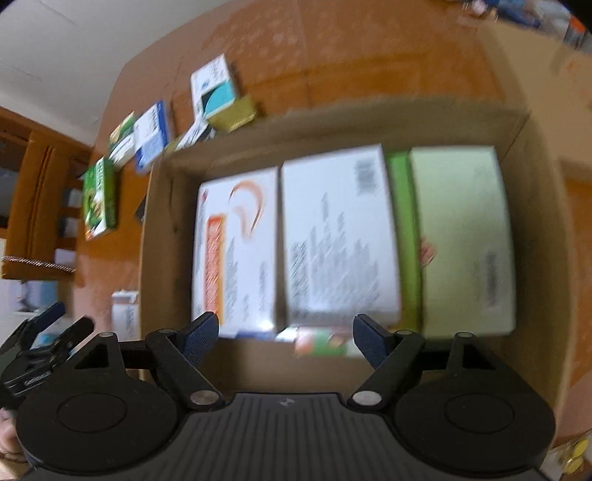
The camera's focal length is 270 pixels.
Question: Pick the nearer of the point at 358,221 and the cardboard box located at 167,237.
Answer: The point at 358,221.

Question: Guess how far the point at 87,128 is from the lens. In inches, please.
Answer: Approximately 56.9 inches.

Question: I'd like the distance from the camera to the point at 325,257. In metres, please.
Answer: Approximately 0.176 metres.

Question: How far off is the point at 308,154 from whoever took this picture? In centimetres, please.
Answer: Approximately 20.2 centimetres.

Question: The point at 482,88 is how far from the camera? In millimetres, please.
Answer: Approximately 204 millimetres.

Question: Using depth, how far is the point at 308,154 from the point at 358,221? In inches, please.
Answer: Approximately 2.8 inches.

